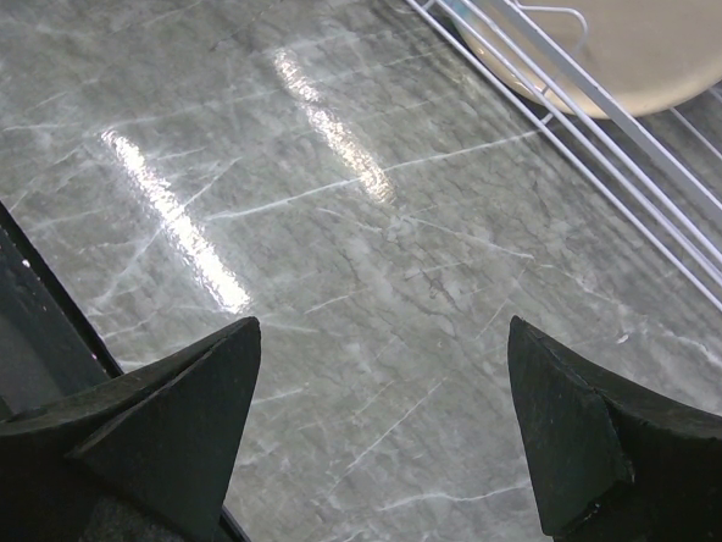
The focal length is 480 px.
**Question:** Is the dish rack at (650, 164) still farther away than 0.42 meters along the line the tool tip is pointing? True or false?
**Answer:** False

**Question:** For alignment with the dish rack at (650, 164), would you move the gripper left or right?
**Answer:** Aligning the TCP with the dish rack at (650, 164) requires a shift to the right.

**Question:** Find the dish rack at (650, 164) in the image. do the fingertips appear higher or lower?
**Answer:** In the image, the fingertips appear lower than the dish rack at (650, 164).

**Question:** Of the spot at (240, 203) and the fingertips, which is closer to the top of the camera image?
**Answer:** The spot at (240, 203) is nearer the top of the camera image than the fingertips.

